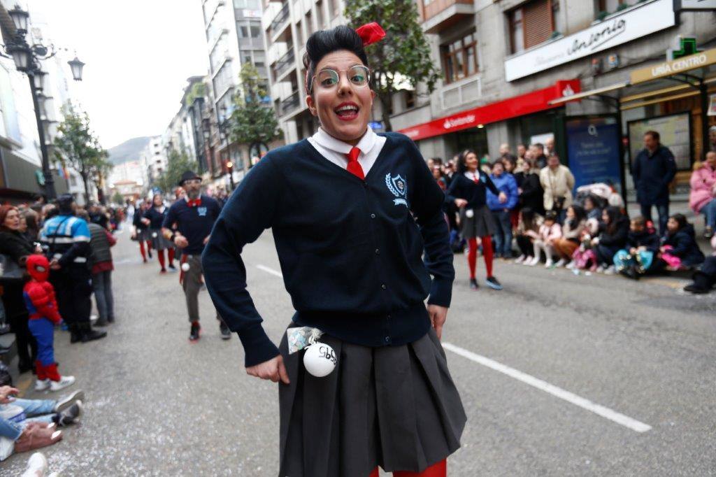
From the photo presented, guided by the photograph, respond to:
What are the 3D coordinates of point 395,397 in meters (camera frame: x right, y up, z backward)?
(0.13, -0.55, -1.86)

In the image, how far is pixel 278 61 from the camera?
4041 centimetres

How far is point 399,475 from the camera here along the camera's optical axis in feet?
6.38

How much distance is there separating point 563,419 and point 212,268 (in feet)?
9.21

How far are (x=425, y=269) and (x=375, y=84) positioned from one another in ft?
44.4

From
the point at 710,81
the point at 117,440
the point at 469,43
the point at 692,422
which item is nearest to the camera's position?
the point at 692,422

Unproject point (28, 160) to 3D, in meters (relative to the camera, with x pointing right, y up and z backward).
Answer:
(-17.15, 4.06, -28.05)

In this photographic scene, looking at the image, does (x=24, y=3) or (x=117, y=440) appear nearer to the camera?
(x=117, y=440)

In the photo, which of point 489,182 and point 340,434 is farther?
point 489,182

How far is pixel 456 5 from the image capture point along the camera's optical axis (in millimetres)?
18234

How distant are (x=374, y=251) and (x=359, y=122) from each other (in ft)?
1.52

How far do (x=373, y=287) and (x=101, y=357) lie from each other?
19.0ft

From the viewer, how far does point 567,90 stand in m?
14.4

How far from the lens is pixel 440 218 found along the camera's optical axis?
2.31m

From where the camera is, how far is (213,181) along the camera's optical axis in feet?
252

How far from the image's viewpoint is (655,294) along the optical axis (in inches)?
267

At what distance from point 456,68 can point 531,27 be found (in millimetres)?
4029

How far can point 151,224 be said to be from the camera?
46.0 ft

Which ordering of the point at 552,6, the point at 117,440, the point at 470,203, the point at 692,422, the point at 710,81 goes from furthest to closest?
the point at 552,6, the point at 710,81, the point at 470,203, the point at 117,440, the point at 692,422

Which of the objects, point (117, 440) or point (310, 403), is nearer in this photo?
point (310, 403)

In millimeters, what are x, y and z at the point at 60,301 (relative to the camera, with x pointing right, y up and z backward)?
(-3990, -849, -7230)

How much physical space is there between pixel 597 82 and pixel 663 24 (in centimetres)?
227

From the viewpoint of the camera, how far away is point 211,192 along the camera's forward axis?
111 feet
